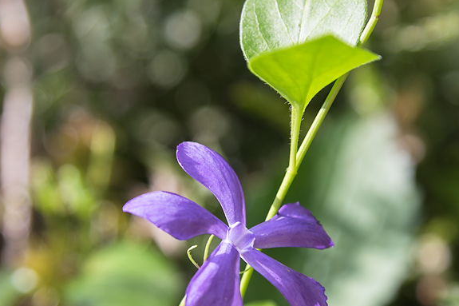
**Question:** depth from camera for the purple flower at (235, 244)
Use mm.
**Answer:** 181

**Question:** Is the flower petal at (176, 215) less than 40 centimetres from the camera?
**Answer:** yes

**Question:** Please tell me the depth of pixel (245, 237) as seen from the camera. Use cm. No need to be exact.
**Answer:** 18

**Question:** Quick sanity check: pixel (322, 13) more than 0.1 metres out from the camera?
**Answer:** yes

